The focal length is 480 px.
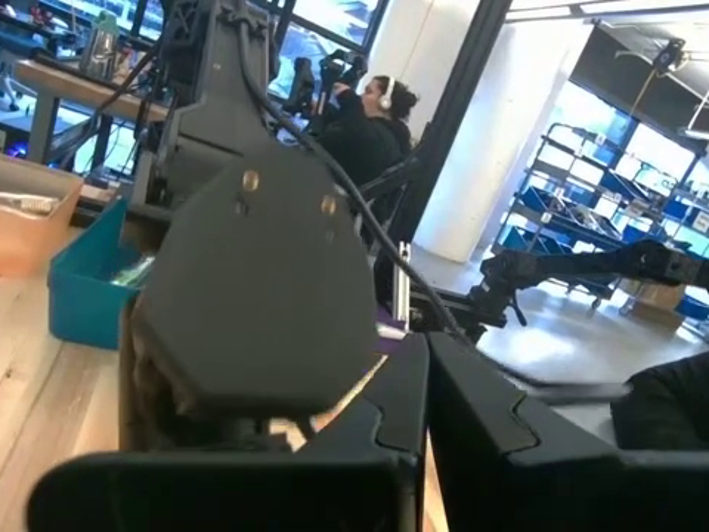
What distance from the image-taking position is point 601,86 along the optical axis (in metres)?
4.96

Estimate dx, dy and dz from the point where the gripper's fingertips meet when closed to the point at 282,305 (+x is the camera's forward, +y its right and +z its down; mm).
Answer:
(24, -37, -9)

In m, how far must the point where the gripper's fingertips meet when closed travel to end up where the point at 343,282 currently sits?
0.04

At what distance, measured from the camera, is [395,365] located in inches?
3.35

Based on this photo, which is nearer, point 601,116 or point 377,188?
point 377,188

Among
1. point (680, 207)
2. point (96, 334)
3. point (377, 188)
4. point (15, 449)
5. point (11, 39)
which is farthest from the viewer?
point (680, 207)

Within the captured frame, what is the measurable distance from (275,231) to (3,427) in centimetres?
31.2

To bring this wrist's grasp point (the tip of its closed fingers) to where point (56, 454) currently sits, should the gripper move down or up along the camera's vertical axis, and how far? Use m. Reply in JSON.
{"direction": "down", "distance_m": 0.105}

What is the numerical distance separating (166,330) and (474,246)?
519.6 centimetres

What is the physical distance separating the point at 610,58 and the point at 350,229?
589.8cm

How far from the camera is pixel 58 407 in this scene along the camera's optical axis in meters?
0.37

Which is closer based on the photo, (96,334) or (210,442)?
(210,442)

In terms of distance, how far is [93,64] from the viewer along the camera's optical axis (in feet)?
6.32

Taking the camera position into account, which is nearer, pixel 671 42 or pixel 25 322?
pixel 25 322

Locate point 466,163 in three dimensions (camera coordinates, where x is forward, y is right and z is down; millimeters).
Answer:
(4892, 1159, -1062)

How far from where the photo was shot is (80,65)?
1.93 meters

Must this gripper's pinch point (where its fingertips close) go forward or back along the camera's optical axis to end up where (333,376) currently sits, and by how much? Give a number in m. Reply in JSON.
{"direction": "forward", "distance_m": 0.023}

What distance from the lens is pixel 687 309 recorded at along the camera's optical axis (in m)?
5.57

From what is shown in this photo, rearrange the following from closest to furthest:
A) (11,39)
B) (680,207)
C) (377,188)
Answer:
1. (377,188)
2. (11,39)
3. (680,207)

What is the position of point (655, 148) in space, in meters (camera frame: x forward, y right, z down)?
(5.112, 3.371, -1.319)

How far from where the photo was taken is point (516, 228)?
5294 mm

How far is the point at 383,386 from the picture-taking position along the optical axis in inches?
3.00

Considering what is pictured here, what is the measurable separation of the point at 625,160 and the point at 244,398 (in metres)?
6.00

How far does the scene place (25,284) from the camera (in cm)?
49.5

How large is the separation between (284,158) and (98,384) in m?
0.34

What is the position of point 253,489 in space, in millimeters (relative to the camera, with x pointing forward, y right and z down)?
(35, -7, 16)

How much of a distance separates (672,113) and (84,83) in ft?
18.52
